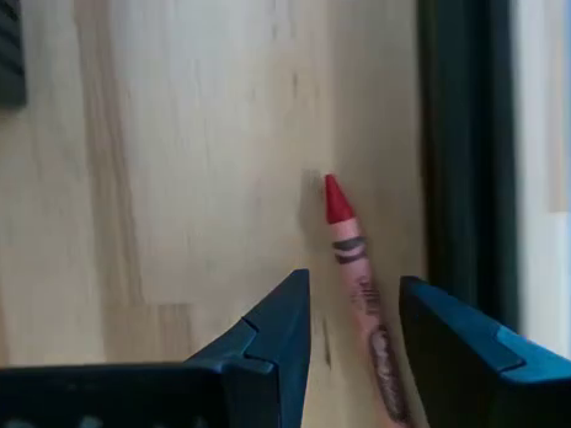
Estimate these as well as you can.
Is the black frame rail @ <464, 148> within 3 centimeters of the gripper's fingertips, taking the shortest straight path?
No.

Could you check if the black frame rail @ <464, 148> is to the left or right of the red crayon @ <353, 263> in this image?
Right.

Does the red crayon @ <353, 263> need to move down or up in the image so that it reaches the black frame rail @ <464, 148>?
Up.

